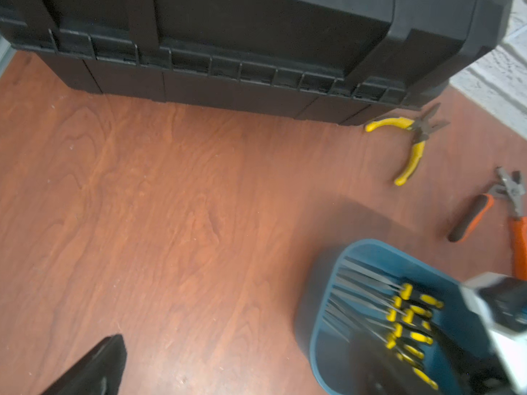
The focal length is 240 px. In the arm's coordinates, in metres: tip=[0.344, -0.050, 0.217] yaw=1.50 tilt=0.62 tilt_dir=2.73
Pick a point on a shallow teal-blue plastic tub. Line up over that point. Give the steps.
Shallow teal-blue plastic tub: at (324, 347)
Going straight down, the gripper lands at: (199, 269)
Error right in the picture ≈ 0.165 m
Error up in the picture ≈ -0.102 m
Picture right, in the arm's axes = (cos(yaw), sin(yaw)) = (cos(1.50), sin(1.50)) = (0.071, 0.997)
Picture up, in the arm's axes = (-sin(yaw), cos(yaw)) = (-0.997, 0.071)
Move = error right * picture right + error up * picture up = 0.165 * (0.071, 0.997) + (-0.102) * (-0.997, 0.071) = (0.113, 0.157) m
New position = tip + move = (0.344, -0.050) + (0.113, 0.157) = (0.457, 0.107) m
Length of the move = sqrt(0.113^2 + 0.157^2) = 0.193 m
Lined up before the move (within 0.02 m)? 0.193 >= 0.02, so no
